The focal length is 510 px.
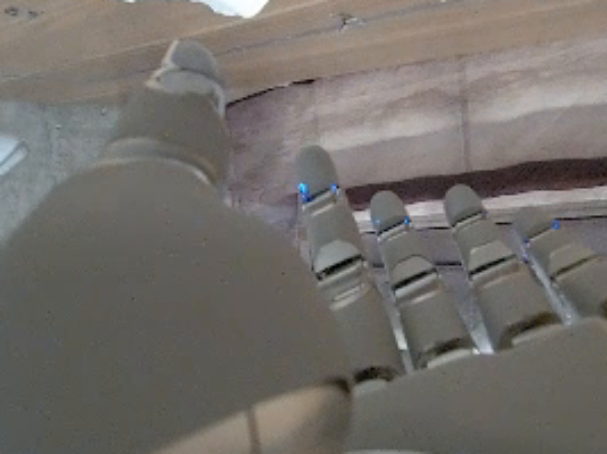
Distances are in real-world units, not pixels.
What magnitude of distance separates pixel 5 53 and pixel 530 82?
568 mm

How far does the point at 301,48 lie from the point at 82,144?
548 millimetres

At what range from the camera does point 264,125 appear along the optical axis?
89.3 cm

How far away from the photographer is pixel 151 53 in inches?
21.30

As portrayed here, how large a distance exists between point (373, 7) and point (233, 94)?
514mm

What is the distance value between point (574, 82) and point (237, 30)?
39.7 centimetres

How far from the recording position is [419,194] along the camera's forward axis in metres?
0.715

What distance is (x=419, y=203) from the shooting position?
71.6 cm

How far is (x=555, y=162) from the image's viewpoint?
593 millimetres

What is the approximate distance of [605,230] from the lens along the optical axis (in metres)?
0.554

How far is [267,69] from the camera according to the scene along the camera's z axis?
26.57 inches

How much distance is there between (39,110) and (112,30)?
0.519 metres

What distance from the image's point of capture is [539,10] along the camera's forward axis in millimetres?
443

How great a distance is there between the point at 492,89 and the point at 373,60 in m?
0.158

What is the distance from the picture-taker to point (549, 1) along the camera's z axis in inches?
16.29

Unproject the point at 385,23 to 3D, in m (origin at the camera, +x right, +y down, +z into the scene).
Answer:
(0.079, -0.174, 0.468)

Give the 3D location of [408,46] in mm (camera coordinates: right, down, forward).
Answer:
(125, -194, 583)

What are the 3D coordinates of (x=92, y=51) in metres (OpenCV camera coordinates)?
(-0.204, -0.159, 0.528)
